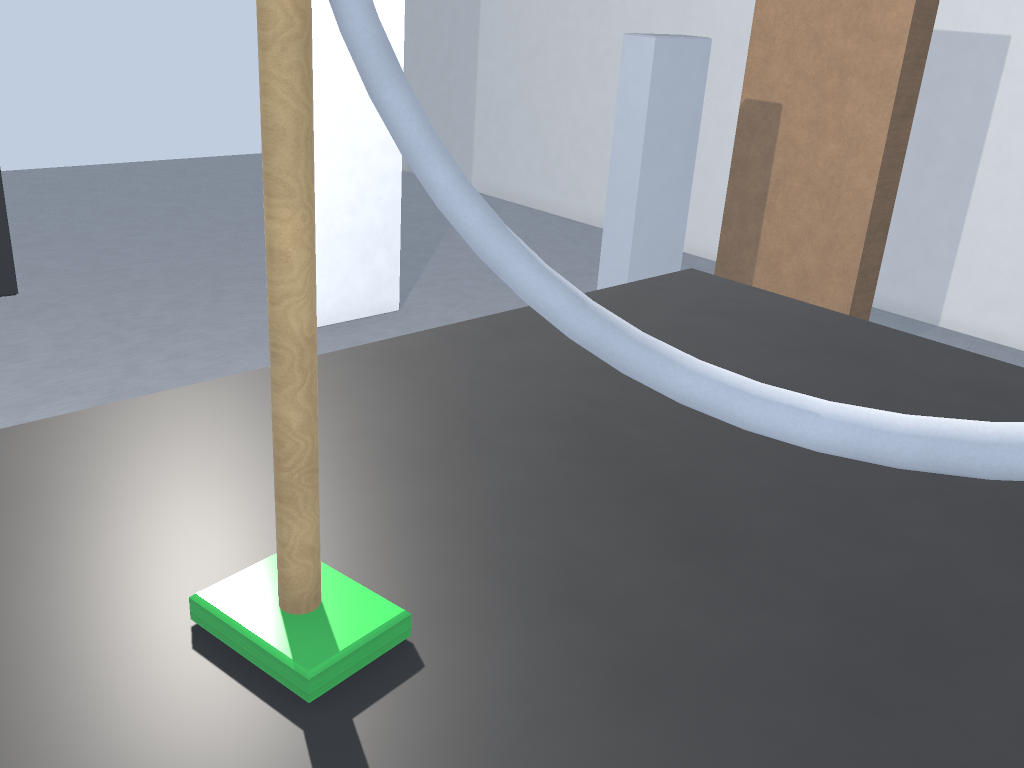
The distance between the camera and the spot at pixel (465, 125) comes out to 15.0 ft.
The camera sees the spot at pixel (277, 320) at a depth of 1.1 ft.
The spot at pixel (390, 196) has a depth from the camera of 8.9 ft.
